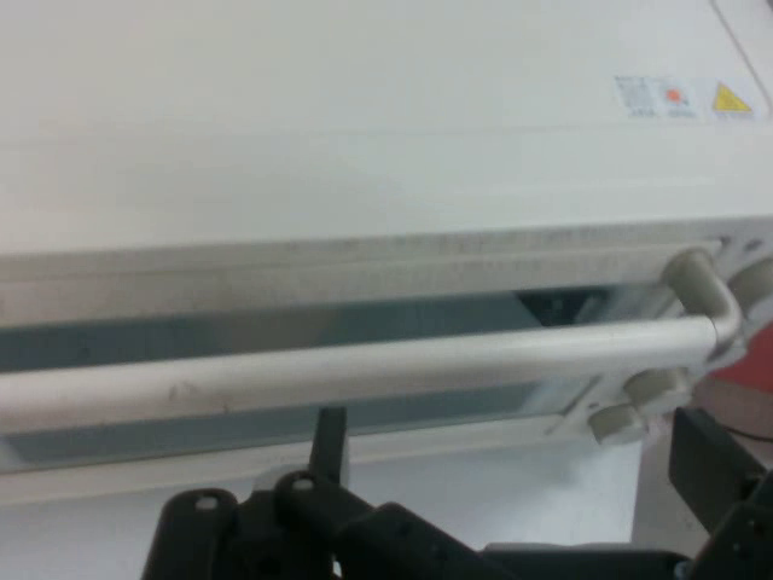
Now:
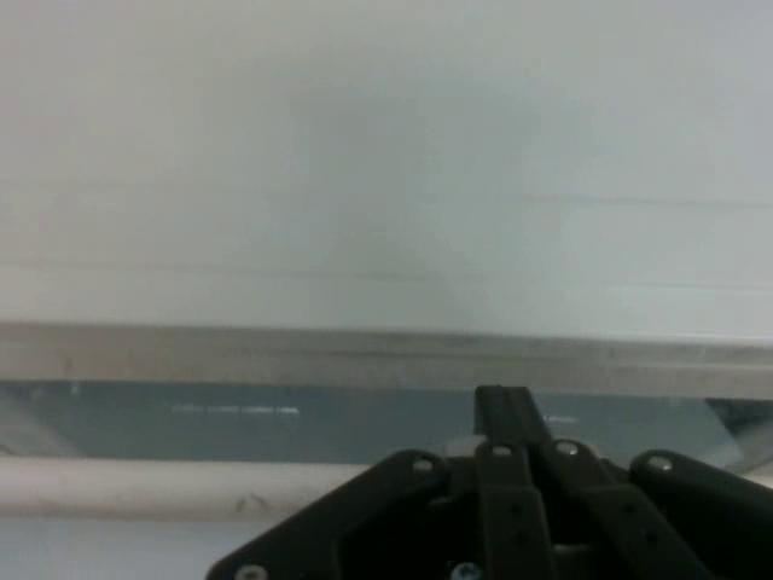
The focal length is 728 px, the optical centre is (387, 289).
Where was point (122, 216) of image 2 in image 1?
[43, 169]
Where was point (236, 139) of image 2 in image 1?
[138, 101]
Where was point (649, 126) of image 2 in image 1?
[484, 71]
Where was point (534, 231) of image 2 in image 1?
[403, 155]
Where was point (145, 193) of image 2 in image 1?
[61, 149]
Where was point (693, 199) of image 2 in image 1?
[525, 123]
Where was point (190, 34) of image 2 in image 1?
[85, 20]
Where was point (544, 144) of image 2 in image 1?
[403, 89]
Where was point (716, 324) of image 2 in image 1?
[553, 211]
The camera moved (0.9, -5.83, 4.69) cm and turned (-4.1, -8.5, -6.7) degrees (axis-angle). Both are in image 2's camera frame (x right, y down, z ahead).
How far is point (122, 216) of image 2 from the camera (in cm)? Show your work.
In image 1: (43, 169)
Lens distortion: small
Corrected for the turn = (43, 169) rotated by (4.1, 8.5, 6.7) degrees = (181, 91)
Parallax in y = 91 − 216 = -125 px
Pixels from centre = 91 − 289 = -198 px
Depth = (focal length × move down − pixels from centre × move ahead) / parallax = (728 × (-5.83) − (-198) × 4.69) / (-125) = (-4244.24 − (-928.62)) / (-125) = -3315.62 / (-125) = 26.5 cm
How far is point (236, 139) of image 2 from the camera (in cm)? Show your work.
In image 1: (138, 101)
Lens distortion: small
Corrected for the turn = (138, 101) rotated by (4.1, 8.5, 6.7) degrees = (275, 31)
Parallax in y = 31 − 139 = -108 px
Pixels from centre = 31 − 289 = -258 px
Depth = (focal length × move down − pixels from centre × move ahead) / parallax = (728 × (-5.83) − (-258) × 4.69) / (-108) = (-4244.24 − (-1210.02)) / (-108) = -3034.22 / (-108) = 28.1 cm
